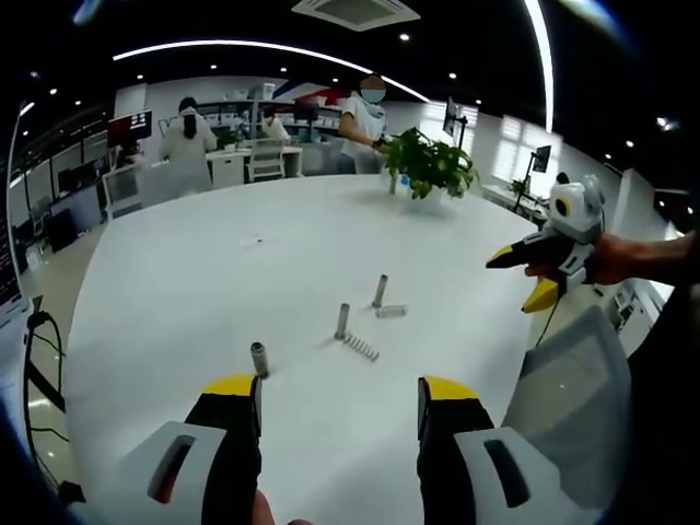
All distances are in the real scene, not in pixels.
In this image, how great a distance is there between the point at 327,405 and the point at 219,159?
9.674 ft

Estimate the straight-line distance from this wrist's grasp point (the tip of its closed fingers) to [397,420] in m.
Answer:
0.157

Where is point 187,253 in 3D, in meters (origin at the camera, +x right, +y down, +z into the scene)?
(-0.360, -0.046, 0.444)

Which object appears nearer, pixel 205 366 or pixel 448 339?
pixel 205 366

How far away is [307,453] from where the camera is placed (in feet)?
0.580

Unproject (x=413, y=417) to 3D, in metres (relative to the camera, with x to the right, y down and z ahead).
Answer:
(0.080, 0.166, 0.220)

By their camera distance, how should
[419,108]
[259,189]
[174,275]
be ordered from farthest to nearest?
[419,108]
[259,189]
[174,275]

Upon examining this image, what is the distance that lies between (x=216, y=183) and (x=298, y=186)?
6.803ft

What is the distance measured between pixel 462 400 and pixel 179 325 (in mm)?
361

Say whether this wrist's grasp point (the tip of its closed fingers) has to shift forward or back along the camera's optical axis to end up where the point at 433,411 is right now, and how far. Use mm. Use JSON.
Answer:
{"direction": "back", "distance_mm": 43}

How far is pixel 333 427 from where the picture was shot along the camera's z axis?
0.206m

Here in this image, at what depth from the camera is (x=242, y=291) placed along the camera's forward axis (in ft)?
1.201

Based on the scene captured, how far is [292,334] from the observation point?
309 millimetres

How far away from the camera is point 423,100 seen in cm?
463.3

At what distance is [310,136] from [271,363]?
14.246 ft

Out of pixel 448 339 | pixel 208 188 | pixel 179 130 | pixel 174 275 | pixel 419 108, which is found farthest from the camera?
pixel 419 108

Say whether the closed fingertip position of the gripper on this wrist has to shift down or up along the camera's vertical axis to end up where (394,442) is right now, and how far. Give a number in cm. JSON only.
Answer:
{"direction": "down", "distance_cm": 12.1}

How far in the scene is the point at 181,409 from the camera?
0.180 meters

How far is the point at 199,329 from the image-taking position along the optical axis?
11.14 inches

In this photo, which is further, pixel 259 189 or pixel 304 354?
pixel 259 189

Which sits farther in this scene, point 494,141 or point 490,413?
point 494,141

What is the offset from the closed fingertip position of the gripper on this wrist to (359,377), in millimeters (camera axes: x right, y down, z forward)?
(15, 70, 147)

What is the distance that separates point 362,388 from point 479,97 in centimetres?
615.9

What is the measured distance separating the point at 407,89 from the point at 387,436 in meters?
6.459

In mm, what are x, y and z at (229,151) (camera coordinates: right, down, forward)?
(-1715, -1813, 2800)

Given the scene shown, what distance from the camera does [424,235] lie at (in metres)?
0.668

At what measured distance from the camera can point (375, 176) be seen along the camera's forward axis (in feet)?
4.811
